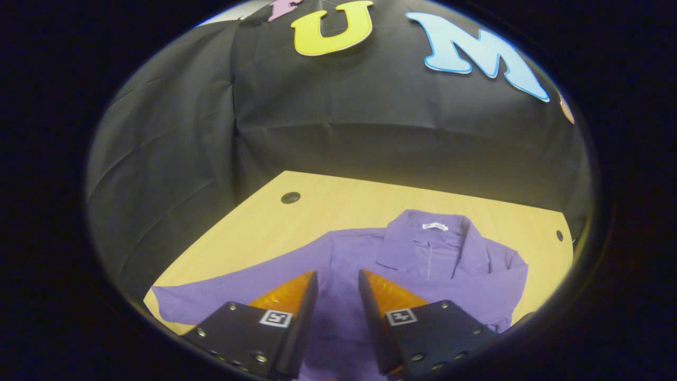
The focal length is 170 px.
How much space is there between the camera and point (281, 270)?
0.22 metres

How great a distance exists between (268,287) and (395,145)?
42.8 centimetres

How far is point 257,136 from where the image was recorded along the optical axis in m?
0.60

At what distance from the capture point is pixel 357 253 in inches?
9.46

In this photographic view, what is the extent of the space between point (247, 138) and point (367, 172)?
1.854 feet

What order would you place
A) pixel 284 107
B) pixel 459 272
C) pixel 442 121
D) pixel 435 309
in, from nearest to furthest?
pixel 435 309, pixel 459 272, pixel 442 121, pixel 284 107

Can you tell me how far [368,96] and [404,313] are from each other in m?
0.46

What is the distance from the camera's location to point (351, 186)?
1.506 ft

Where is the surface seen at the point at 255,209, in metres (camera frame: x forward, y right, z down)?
(0.402, -0.219, 0.044)

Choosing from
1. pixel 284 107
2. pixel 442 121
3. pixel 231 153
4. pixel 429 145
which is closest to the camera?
pixel 442 121

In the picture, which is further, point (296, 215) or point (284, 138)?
point (284, 138)

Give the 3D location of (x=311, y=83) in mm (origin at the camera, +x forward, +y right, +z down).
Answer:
(386, -81, -367)

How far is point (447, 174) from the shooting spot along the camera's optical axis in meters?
0.37

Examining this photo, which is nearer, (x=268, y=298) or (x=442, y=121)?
(x=268, y=298)

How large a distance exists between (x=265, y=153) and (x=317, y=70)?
1.399 feet

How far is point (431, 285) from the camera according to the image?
0.17m

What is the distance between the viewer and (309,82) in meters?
0.39

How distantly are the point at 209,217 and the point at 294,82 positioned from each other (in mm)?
797

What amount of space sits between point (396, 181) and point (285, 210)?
12.19 inches

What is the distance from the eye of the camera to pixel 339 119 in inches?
16.61

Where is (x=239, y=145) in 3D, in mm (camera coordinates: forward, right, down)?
(699, -496, -276)

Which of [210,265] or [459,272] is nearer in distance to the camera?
[459,272]

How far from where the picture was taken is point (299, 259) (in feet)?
0.81
